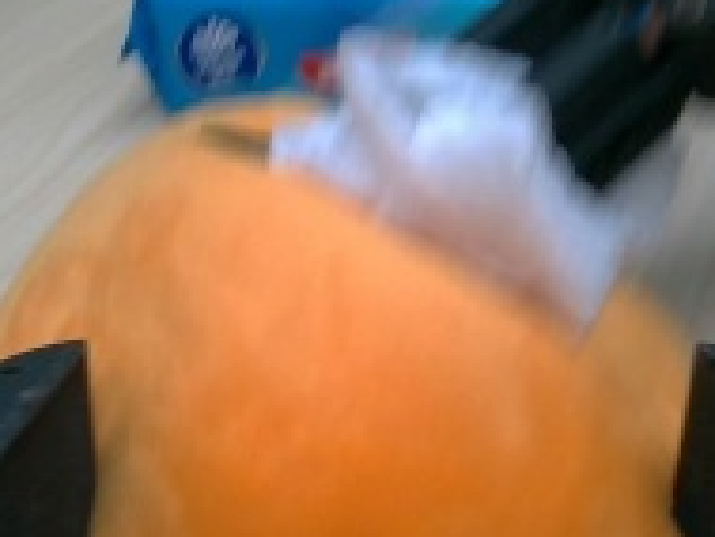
Which is farther from the spot the photo was taken from, point (709, 501) or point (637, 100)?
Point (637, 100)

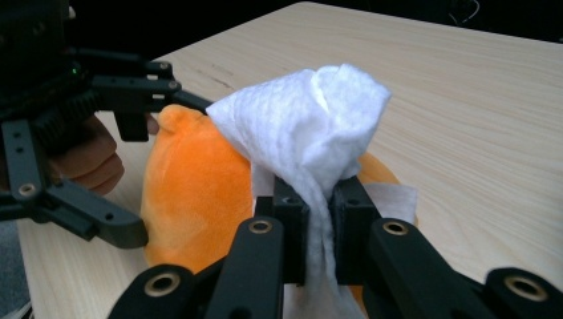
Which is farther from the spot the photo was taken from, point (132, 144) or the white wipe near (308, 133)?
Point (132, 144)

